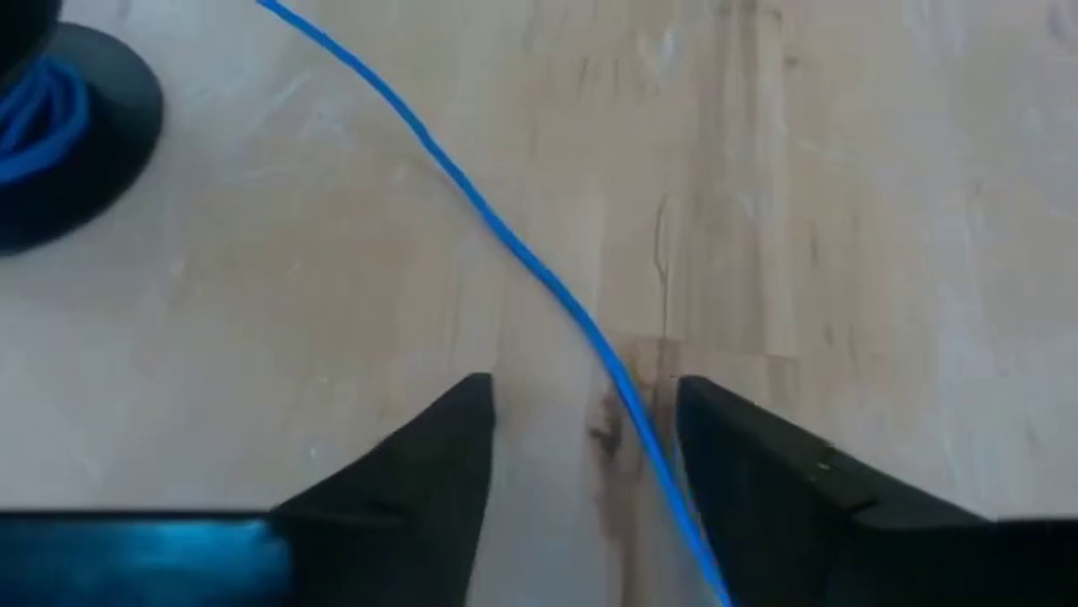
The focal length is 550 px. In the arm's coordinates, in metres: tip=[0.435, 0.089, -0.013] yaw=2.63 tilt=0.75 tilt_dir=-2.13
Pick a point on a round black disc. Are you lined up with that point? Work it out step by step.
Round black disc: pixel (58, 199)
Where the gripper would land if lowered vertically: (589, 397)
Error right in the picture ≈ -0.105 m
Error up in the picture ≈ 0.033 m
Picture right, in the arm's axes = (cos(yaw), sin(yaw)) = (cos(2.63), sin(2.63)) = (-0.872, 0.490)
Picture up, in the arm's axes = (-sin(yaw), cos(yaw)) = (-0.490, -0.872)
Move = error right · picture right + error up · picture up = -0.105 · (-0.872, 0.490) + 0.033 · (-0.490, -0.872) = (0.075, -0.080) m
Goal = tip + move = (0.435, 0.089) + (0.075, -0.080) = (0.510, 0.009) m
Length of the move = √(0.075² + (-0.080)²) = 0.110 m
Lined up (within 0.02 m)? 0.110 ≥ 0.02, so no
